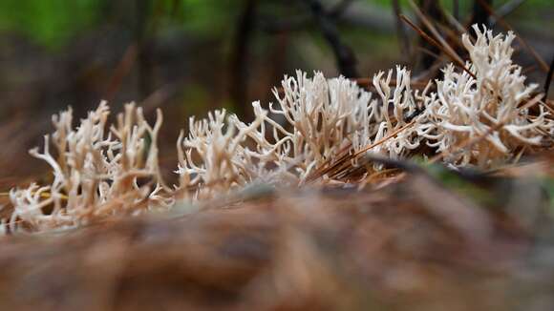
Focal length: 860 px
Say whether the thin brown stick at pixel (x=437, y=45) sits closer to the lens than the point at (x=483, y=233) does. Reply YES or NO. NO
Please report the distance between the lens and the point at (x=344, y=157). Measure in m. 0.340 m
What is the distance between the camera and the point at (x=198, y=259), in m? 0.244 m
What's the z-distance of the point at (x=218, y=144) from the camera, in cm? 30.9 cm
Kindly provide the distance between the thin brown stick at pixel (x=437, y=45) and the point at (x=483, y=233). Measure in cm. 12.7 cm
